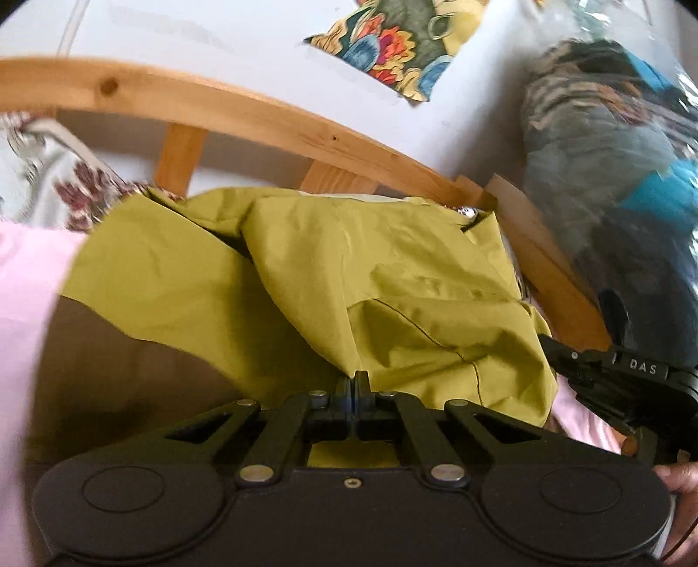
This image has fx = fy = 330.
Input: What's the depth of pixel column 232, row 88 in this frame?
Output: 278 millimetres
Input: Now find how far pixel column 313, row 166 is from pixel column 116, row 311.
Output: 303 millimetres
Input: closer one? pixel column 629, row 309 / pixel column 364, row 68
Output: pixel column 629, row 309
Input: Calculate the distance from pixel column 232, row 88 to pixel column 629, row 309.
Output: 558 millimetres
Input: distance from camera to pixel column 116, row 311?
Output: 180 millimetres
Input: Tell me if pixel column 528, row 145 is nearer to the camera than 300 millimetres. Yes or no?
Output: no
